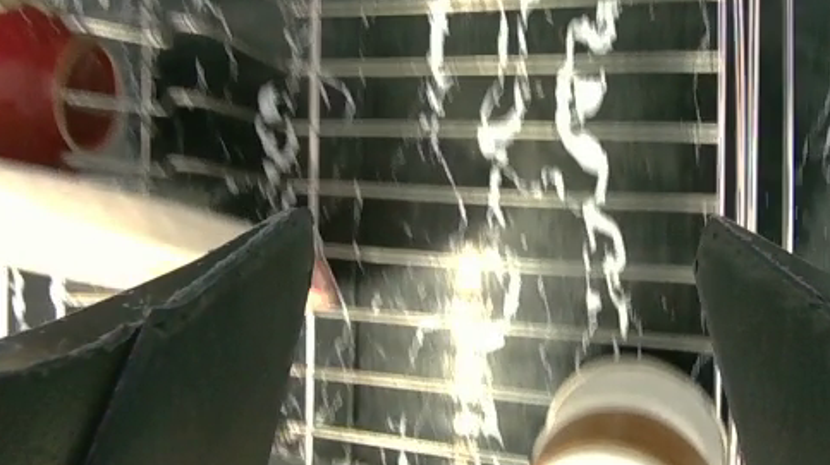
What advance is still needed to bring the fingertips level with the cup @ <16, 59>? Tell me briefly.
Close to 13.4cm.
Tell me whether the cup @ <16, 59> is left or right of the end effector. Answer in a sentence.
It's left for the cup @ <16, 59>.
